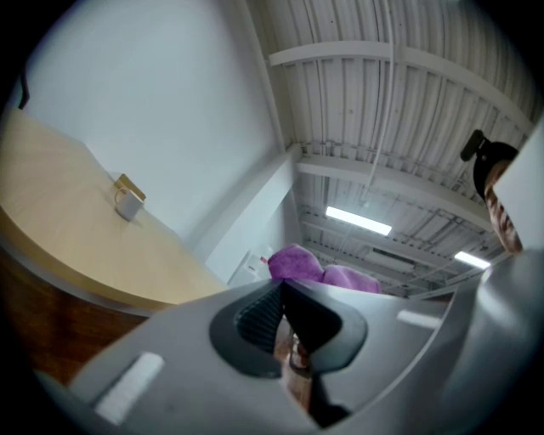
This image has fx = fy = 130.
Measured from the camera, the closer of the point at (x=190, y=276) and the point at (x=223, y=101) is the point at (x=190, y=276).
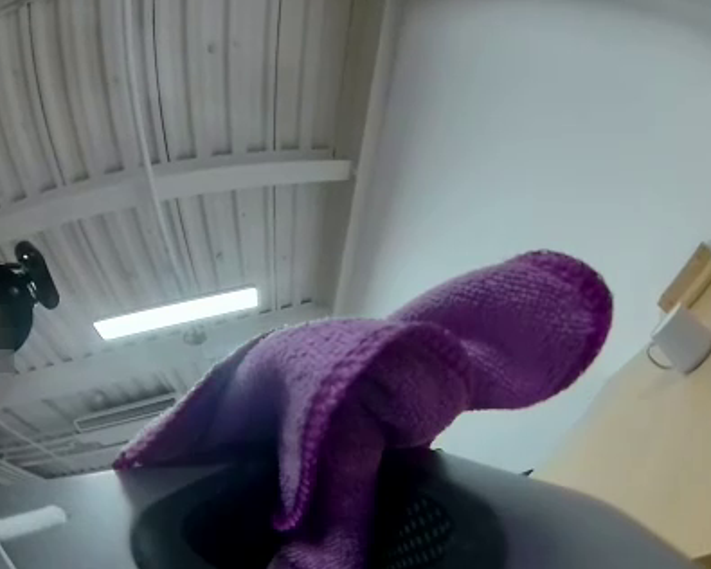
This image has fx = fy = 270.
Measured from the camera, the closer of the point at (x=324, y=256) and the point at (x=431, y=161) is the point at (x=431, y=161).
